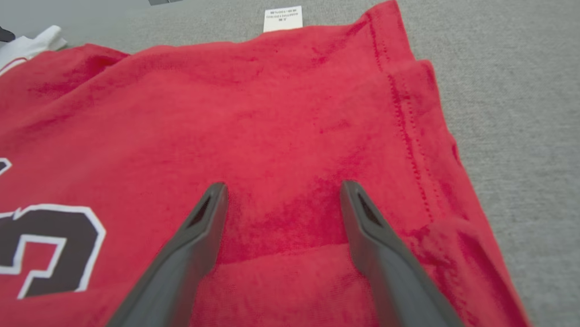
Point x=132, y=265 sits 10 centimetres from the camera.
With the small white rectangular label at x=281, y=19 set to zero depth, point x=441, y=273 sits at -11 centimetres.
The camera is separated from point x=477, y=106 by 14 centimetres.
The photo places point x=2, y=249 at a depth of 11 centimetres.
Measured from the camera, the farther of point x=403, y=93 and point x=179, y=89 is point x=179, y=89.
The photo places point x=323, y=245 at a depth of 10 centimetres.
